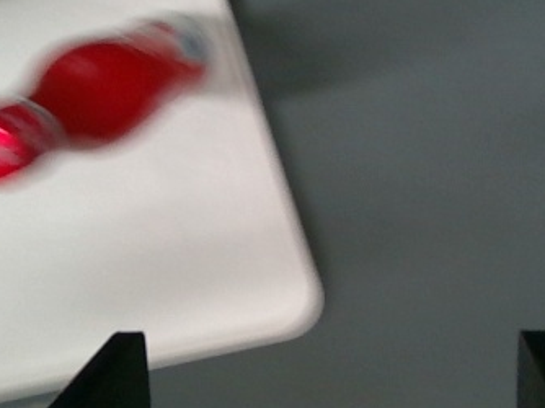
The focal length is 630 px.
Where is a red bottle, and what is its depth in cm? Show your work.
Position in the image: (98, 87)
Opposite edges: (62, 49), (94, 145)
Size in pixels = sqrt((94 - 62)^2 + (145 - 49)^2) = 101 px
Real size: about 4.5 cm
Distance = focal length * real size / size in pixels = 630 * 4.5 / 101 = 28.1 cm
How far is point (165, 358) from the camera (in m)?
0.443
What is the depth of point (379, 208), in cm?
40.7
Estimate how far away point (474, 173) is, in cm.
40.0
